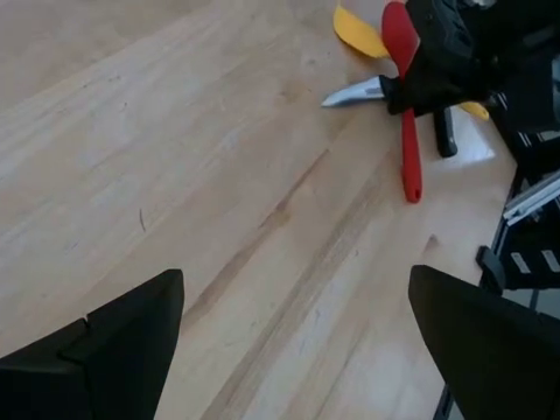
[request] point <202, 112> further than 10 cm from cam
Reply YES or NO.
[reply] YES
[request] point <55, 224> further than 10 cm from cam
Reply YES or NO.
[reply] YES
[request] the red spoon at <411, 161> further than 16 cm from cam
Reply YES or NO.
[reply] YES
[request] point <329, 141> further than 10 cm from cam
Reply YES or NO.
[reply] YES
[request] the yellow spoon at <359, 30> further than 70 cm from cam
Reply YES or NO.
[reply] NO
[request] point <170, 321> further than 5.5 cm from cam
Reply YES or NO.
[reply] YES
